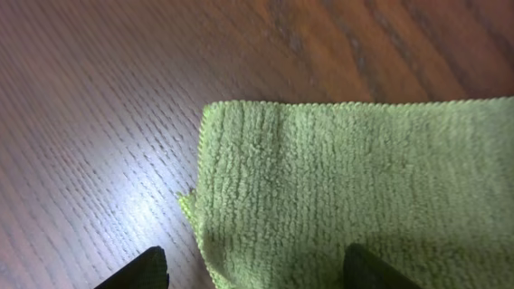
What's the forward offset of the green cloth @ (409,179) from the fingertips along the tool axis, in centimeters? 3.1 cm.
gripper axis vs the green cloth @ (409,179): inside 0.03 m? No.
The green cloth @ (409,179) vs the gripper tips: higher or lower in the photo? Higher.
